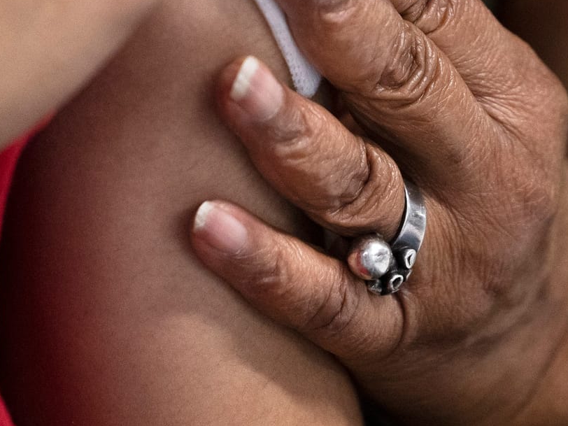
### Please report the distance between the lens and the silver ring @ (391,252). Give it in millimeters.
408 mm

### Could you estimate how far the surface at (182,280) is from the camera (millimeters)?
388 mm

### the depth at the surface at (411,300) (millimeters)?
418 mm

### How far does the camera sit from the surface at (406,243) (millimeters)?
408 mm

